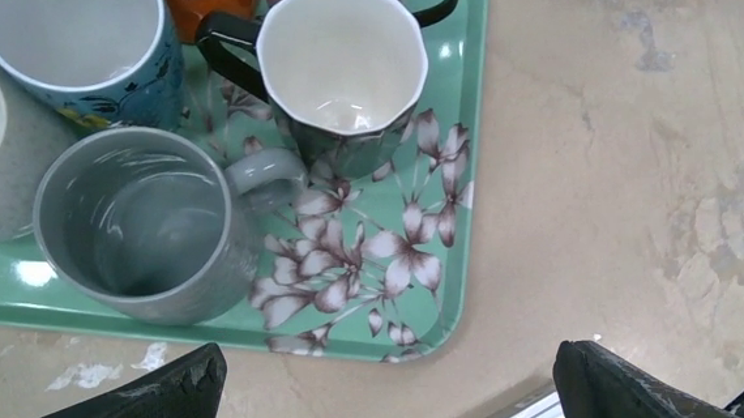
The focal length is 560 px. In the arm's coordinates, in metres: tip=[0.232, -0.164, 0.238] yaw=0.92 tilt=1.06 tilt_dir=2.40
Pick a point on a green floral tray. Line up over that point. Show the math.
Green floral tray: at (359, 288)
Where the gripper would land: (360, 372)
Gap right in the image ≈ -0.003 m
Gap up in the image ≈ 0.055 m
Image right, in the arm's axes = (cos(yaw), sin(yaw)) = (cos(0.92), sin(0.92)) = (0.606, 0.796)
Image up, in the arm's axes = (-sin(yaw), cos(yaw)) = (-0.796, 0.606)
Move = gap right * image right + gap up * image up = -0.003 * (0.606, 0.796) + 0.055 * (-0.796, 0.606) = (-0.046, 0.031) m
New position = tip + move = (0.232, -0.164) + (-0.046, 0.031) = (0.186, -0.133) m
Length of the move = sqrt((-0.046)^2 + 0.031^2) = 0.055 m
Lined up before the move (within 0.02 m)? 0.055 >= 0.02, so no
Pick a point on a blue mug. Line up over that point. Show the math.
Blue mug: at (78, 33)
Where the gripper would land: (360, 372)
Gap right in the image ≈ -0.154 m
Gap up in the image ≈ 0.168 m
Image right, in the arm's axes = (cos(yaw), sin(yaw)) = (cos(0.92), sin(0.92)) = (0.606, 0.796)
Image up, in the arm's axes = (-sin(yaw), cos(yaw)) = (-0.796, 0.606)
Move = gap right * image right + gap up * image up = -0.154 * (0.606, 0.796) + 0.168 * (-0.796, 0.606) = (-0.227, -0.021) m
New position = tip + move = (0.232, -0.164) + (-0.227, -0.021) = (0.005, -0.185) m
Length of the move = sqrt((-0.227)^2 + (-0.021)^2) = 0.228 m
Lined up before the move (within 0.02 m)? 0.228 >= 0.02, so no
